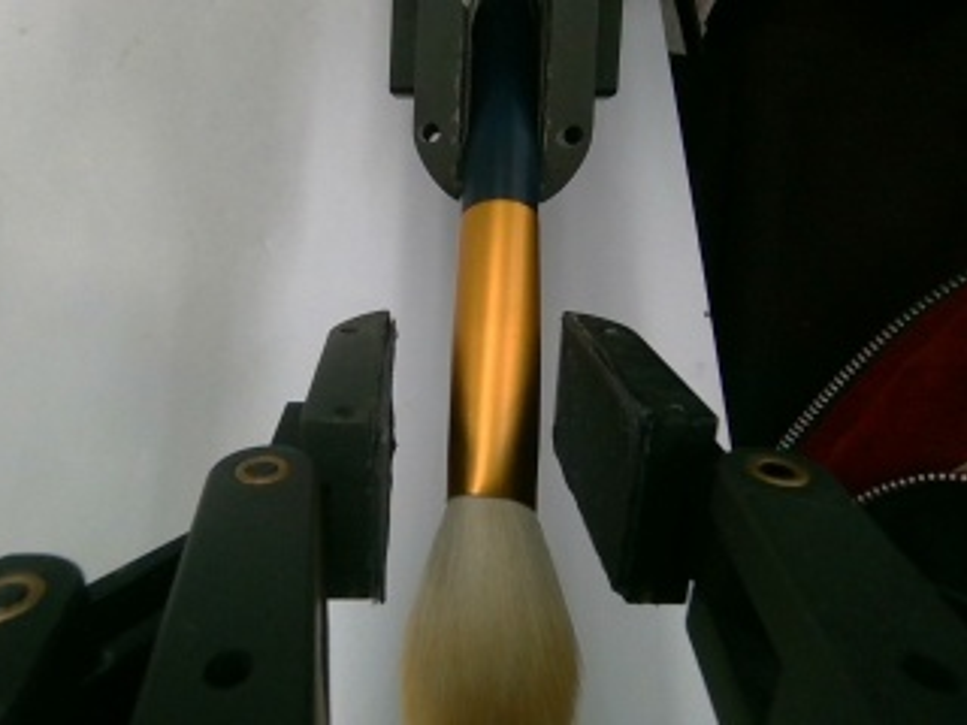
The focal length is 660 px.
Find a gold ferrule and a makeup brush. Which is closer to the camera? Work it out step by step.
Gold ferrule: pixel (497, 285), depth ≈ 10.8 cm
Makeup brush: pixel (488, 657), depth ≈ 8.0 cm
Depths: 8.0 < 10.8
Answer: makeup brush
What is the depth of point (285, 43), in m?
0.23
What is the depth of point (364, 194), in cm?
21.7
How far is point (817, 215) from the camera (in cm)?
23.5
